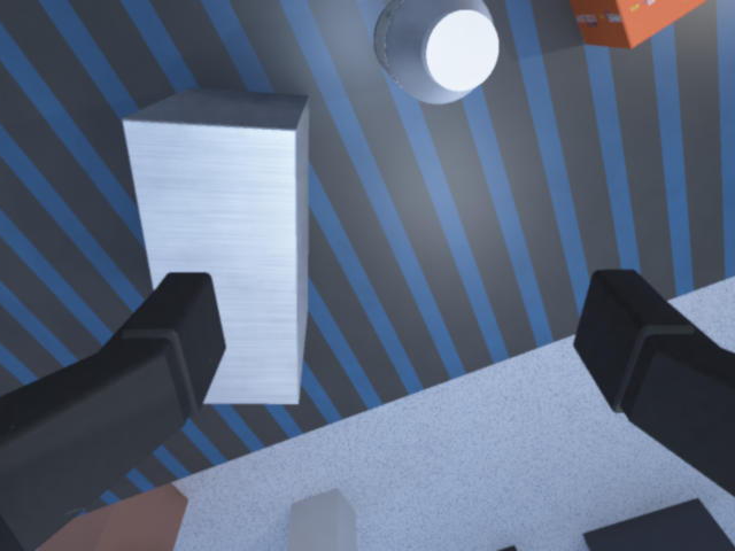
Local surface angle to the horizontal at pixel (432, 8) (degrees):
64°
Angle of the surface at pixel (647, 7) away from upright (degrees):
90°
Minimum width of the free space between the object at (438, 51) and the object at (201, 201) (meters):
0.054 m
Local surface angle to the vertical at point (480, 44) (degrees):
90°
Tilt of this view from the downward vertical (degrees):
29°
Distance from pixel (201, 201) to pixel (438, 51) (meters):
0.136 m
